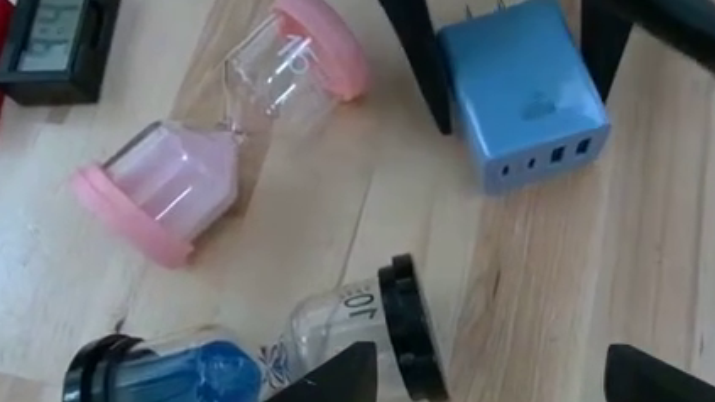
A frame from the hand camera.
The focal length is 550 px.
The black cap at (399, 286) — how long is it? Tell me briefly.
Answer: around 4.0 cm
Before I do anything, I need to know how wide the black cap at (399, 286) is. Tell me briefly.
Answer: 1.1 cm, roughly.
Jaw opening for the blue charger block at (531, 108)? Tell me briefly.
Answer: Close to 4.5 cm.
How far from the camera would you say the blue charger block at (531, 108) is? Tell me briefly.
Answer: Looks like 18.0 cm.
